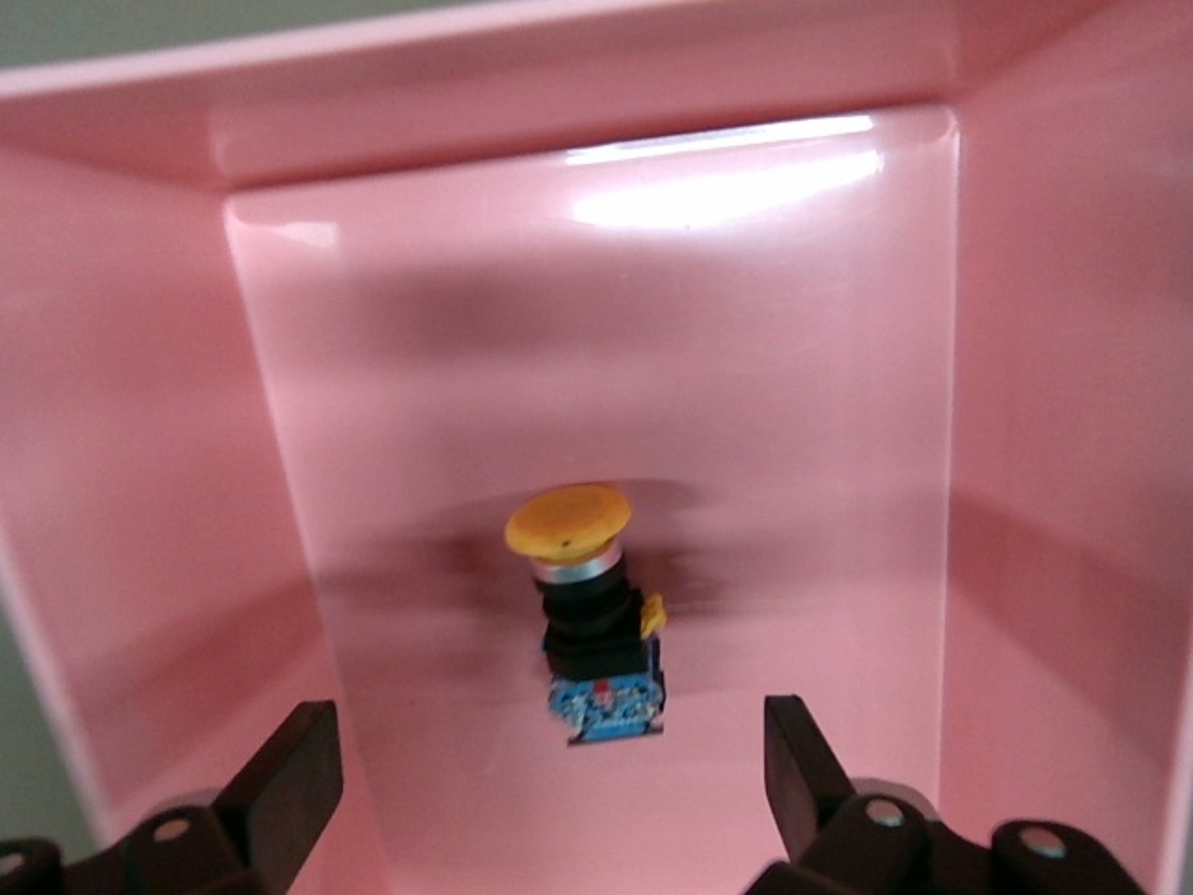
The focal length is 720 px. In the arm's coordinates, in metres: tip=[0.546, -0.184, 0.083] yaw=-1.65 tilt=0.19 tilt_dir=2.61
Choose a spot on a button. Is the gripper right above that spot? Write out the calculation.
Button: pixel (588, 614)
Going straight down, the gripper lands at: (580, 586)
Offset right in the picture ≈ 0.002 m
Offset up in the picture ≈ -0.011 m
Picture right, in the arm's axes = (cos(yaw), sin(yaw)) = (cos(-1.65), sin(-1.65)) = (-0.079, -0.997)
Picture up, in the arm's axes = (-sin(yaw), cos(yaw)) = (0.997, -0.079)
Move = offset right × picture right + offset up × picture up = 0.002 × (-0.079, -0.997) + (-0.011) × (0.997, -0.079) = (-0.011, -0.001) m
Goal = tip + move = (0.546, -0.184) + (-0.011, -0.001) = (0.535, -0.185) m
Length of the move = √((-0.011)² + (-0.001)²) = 0.011 m
Lined up (within 0.02 m)? 0.011 < 0.02, so yes
